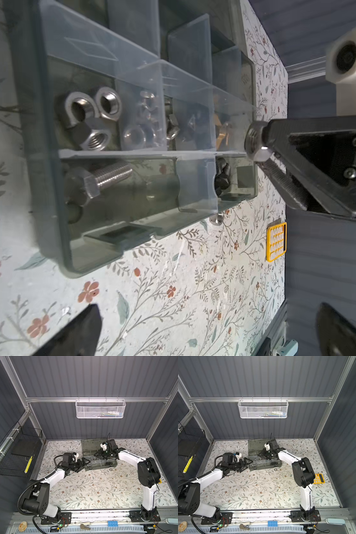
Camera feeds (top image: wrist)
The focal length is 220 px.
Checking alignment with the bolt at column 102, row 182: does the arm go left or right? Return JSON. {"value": "left"}
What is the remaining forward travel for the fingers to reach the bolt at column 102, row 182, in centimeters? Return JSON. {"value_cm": 9.1}
